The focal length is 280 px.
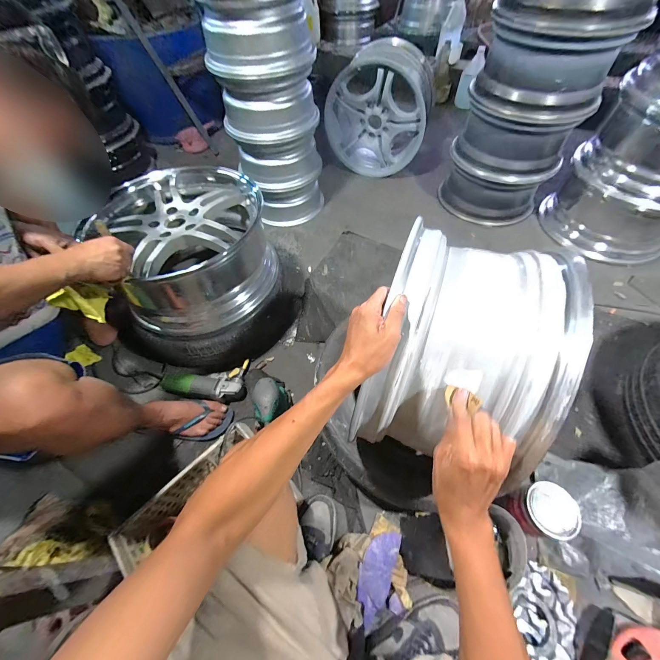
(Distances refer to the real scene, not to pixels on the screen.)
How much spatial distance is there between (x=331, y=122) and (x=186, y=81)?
84.3 cm

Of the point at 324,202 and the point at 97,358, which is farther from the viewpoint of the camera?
the point at 324,202

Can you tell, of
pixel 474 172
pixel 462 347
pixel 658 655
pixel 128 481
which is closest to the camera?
pixel 462 347

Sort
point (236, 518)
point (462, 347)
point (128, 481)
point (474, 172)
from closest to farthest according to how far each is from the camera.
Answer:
point (236, 518), point (462, 347), point (128, 481), point (474, 172)

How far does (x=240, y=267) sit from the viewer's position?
79.3 centimetres

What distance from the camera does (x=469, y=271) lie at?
0.437 metres

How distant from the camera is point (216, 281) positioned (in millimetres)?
743

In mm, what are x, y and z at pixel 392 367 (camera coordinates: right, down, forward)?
(87, 52, 394)

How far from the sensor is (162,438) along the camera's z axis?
82.5 cm

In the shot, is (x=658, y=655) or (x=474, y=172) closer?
(x=658, y=655)

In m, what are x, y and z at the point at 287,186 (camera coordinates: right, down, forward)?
(-0.188, -0.629, 1.249)

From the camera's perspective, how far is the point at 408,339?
38.6 centimetres

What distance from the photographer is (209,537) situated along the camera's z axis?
0.289 meters

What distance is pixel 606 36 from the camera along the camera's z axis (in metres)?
0.776

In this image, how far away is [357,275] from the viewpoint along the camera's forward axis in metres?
1.112

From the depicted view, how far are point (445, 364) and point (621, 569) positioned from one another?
64.1cm

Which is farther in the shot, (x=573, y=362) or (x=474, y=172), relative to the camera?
(x=474, y=172)

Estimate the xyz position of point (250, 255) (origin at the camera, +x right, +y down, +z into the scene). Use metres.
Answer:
(-0.223, -0.208, 0.795)

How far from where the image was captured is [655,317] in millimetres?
945

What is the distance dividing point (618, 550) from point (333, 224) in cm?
129.0

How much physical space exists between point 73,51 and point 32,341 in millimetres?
1265

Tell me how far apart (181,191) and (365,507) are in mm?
1071

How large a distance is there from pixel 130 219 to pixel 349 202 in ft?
2.926
